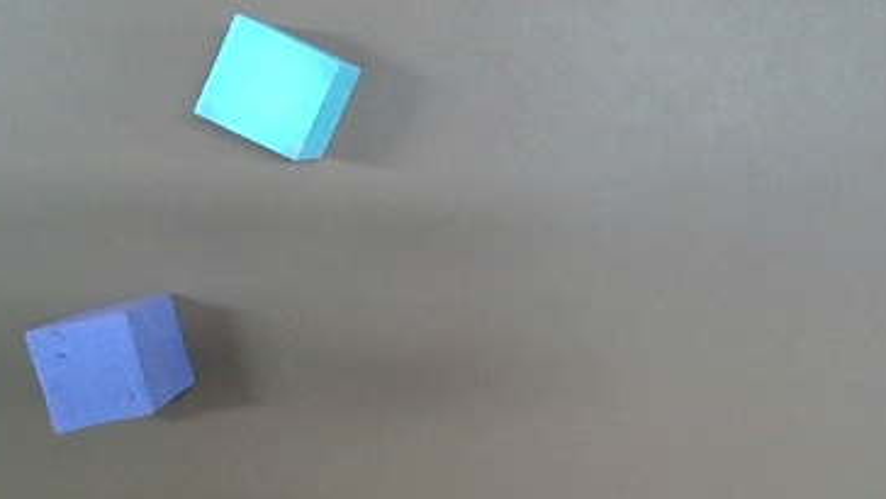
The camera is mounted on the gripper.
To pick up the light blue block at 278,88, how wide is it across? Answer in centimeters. 7.3 centimeters
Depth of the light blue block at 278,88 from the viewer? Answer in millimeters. 507 millimeters
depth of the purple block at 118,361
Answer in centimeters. 52.0 centimeters
